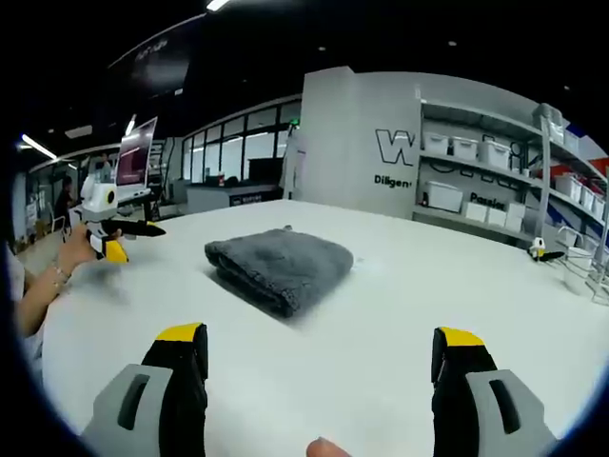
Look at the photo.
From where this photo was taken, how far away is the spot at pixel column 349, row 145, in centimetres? Around 248.8 cm.
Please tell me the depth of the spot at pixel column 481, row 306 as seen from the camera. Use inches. Around 9.5 in.
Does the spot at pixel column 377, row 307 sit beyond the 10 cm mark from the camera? Yes.
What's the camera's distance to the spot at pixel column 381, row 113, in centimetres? Around 221.1 cm.
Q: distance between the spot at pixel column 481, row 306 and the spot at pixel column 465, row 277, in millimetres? Around 116 mm.
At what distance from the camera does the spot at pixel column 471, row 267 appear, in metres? Around 0.397 m.
